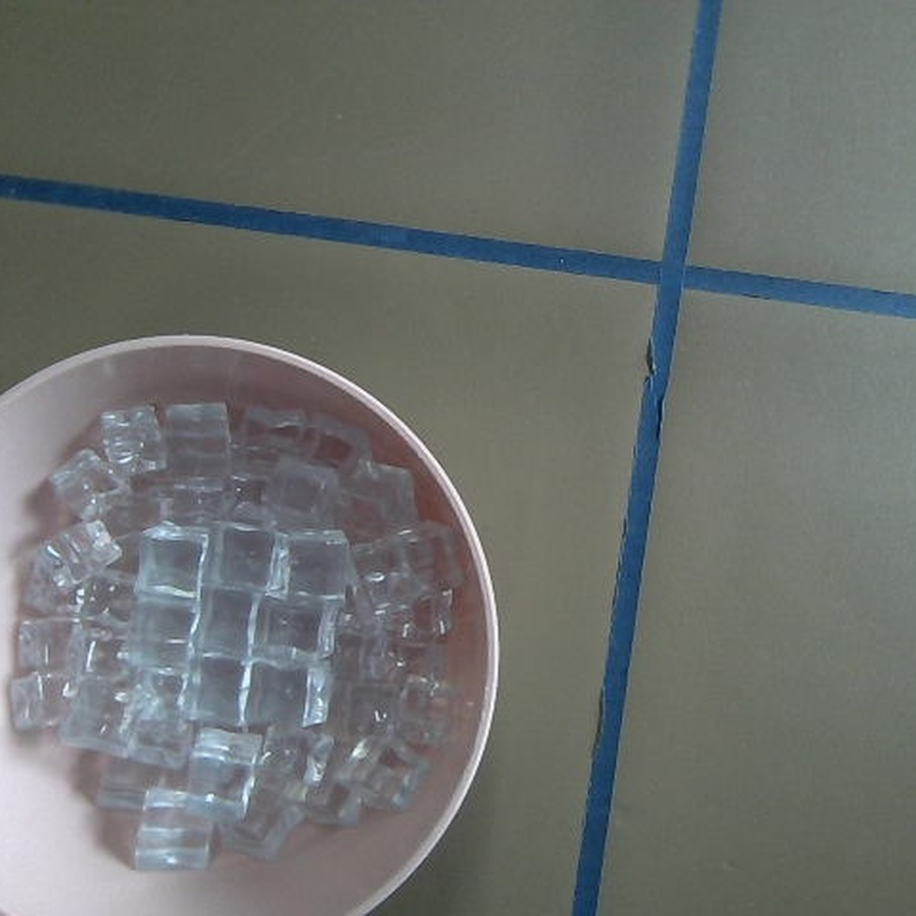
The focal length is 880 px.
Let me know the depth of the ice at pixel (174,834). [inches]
12.7
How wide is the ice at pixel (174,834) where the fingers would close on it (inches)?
1.0
